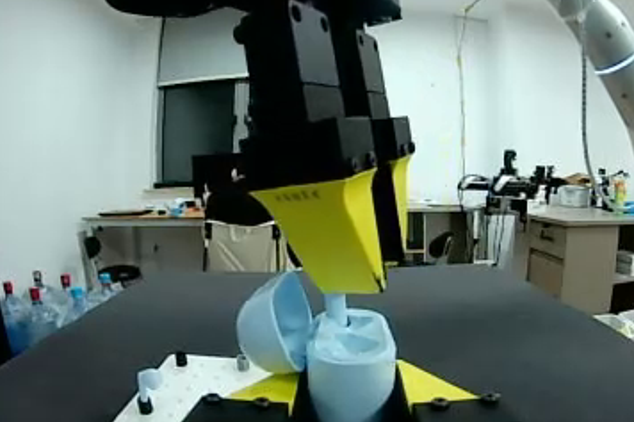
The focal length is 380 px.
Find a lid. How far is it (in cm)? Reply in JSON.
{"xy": [273, 319], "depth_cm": 9.8}
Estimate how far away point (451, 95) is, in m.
2.840
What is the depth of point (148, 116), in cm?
282.2
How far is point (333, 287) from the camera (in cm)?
10.3
